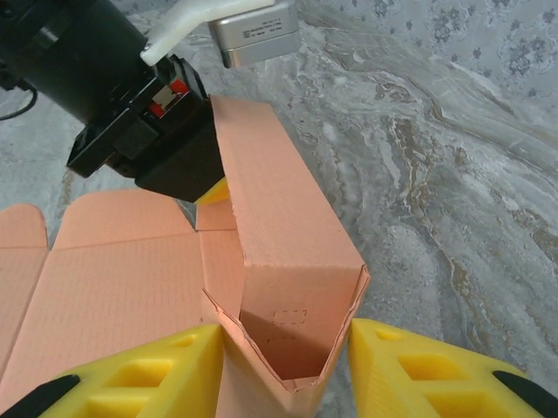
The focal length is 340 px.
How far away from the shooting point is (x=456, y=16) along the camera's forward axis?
46.5 cm

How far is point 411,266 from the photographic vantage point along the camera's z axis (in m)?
0.266

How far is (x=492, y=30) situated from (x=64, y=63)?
19.72 inches

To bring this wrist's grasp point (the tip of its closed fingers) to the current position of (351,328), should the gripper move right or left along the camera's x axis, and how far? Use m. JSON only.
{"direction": "right", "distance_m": 0.017}

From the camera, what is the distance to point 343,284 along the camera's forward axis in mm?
92

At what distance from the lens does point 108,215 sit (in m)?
0.267

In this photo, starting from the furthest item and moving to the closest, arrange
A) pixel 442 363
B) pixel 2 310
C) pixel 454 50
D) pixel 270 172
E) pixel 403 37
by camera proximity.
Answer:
pixel 403 37, pixel 454 50, pixel 2 310, pixel 270 172, pixel 442 363

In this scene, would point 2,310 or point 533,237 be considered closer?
point 2,310

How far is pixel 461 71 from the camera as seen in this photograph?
46.2cm

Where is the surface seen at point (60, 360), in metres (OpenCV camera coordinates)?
(-0.127, 0.087, 0.195)

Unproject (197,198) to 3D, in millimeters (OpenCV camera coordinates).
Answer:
(-51, -6, 211)

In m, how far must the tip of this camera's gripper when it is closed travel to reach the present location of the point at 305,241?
0.027

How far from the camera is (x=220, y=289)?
236 mm

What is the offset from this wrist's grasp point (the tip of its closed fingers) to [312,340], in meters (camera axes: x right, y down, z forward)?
(0.008, 0.002, 0.004)

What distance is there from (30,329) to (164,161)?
13.5 cm

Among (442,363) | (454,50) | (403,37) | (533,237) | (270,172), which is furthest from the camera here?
(403,37)

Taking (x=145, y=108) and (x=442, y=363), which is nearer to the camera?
(x=442, y=363)

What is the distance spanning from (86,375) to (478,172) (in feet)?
1.195

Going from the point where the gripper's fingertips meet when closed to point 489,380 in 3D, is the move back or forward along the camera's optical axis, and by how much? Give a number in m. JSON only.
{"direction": "back", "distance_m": 0.034}

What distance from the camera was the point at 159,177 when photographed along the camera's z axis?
0.190m

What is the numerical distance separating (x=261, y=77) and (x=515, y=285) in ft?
1.182

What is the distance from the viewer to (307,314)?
94mm

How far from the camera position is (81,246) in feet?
0.822

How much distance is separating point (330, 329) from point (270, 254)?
0.095 feet

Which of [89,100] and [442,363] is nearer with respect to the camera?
[442,363]

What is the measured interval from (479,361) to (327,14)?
2.087 feet

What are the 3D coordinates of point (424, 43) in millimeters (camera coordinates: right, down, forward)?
(221, -255, 519)
